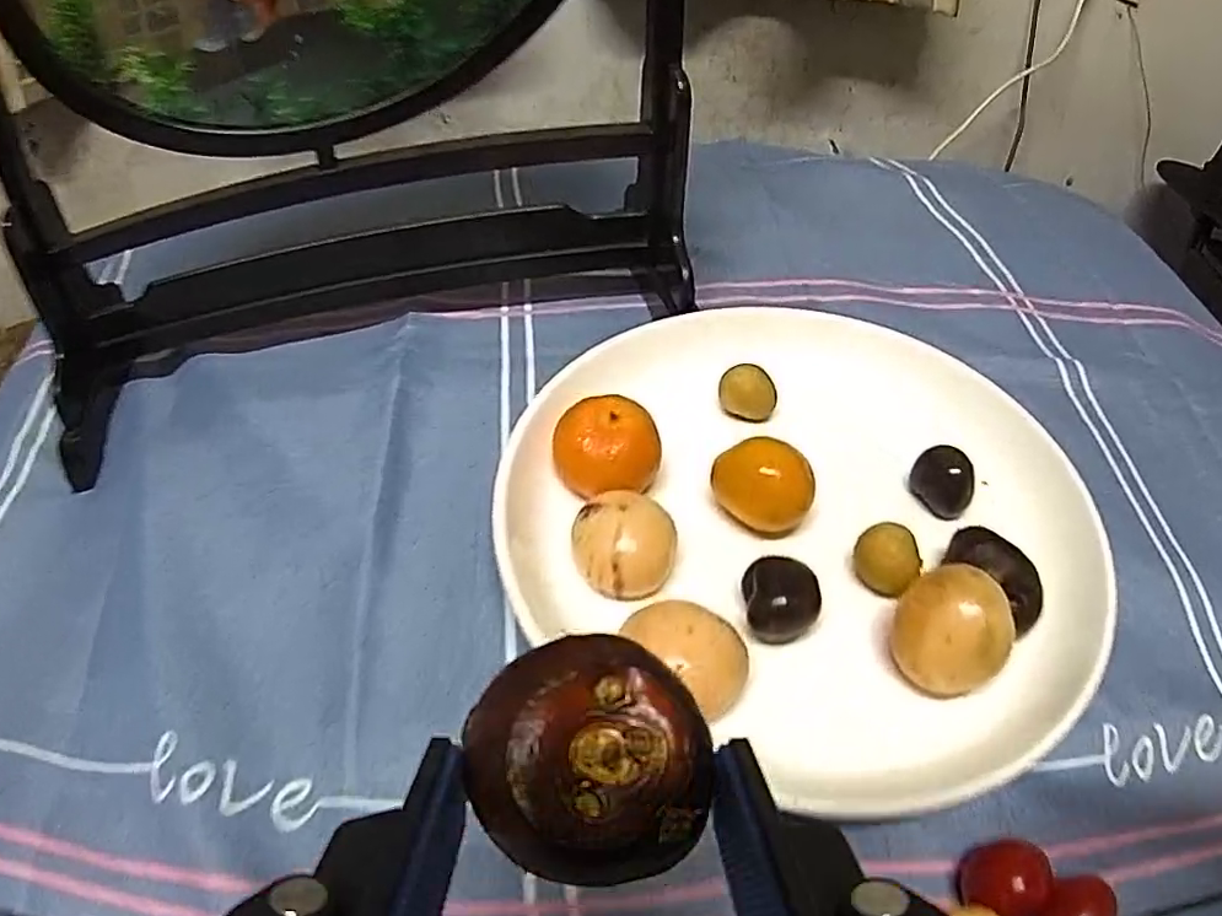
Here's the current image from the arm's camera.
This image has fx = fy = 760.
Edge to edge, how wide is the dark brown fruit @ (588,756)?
About 3.9 centimetres.

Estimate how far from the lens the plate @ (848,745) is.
About 24.7 centimetres.

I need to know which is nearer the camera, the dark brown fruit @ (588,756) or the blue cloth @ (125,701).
The dark brown fruit.

